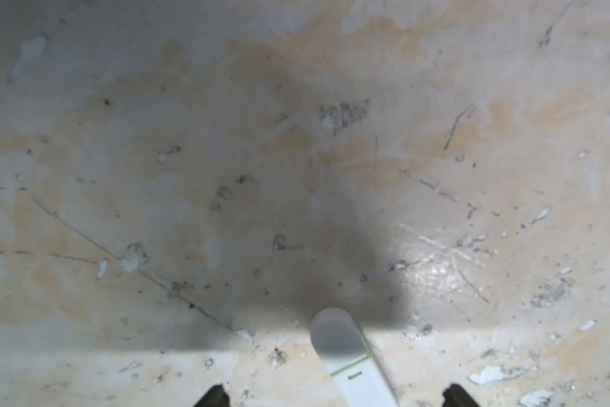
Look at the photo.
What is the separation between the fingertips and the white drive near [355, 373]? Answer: about 1.5 cm
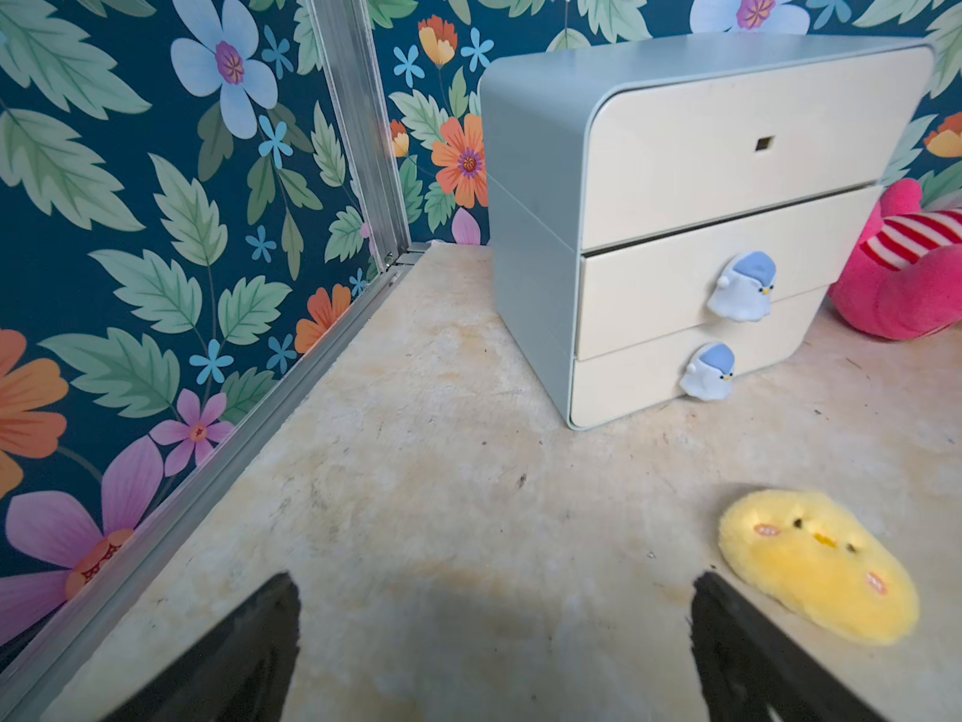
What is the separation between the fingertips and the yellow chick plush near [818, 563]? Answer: about 13.8 cm
